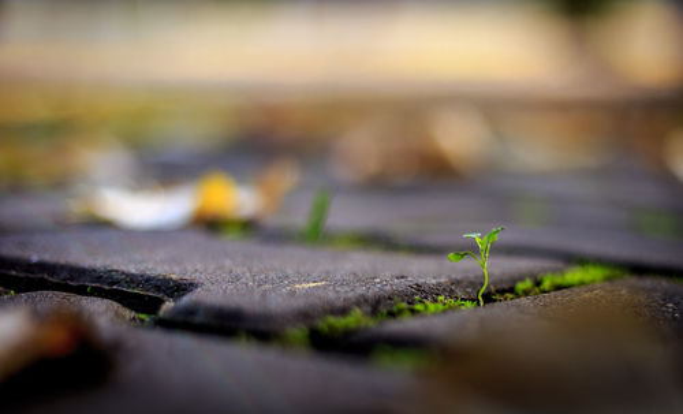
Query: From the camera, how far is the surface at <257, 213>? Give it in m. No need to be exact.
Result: ~0.61 m.
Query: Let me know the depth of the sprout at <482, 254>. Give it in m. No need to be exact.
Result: ~0.41 m.
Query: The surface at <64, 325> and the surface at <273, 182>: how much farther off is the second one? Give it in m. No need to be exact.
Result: ~0.29 m.
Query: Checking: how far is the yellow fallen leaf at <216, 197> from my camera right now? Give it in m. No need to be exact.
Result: ~0.58 m.
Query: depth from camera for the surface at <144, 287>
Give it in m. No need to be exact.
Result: ~0.40 m.
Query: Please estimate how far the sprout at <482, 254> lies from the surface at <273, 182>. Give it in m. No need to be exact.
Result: ~0.21 m.
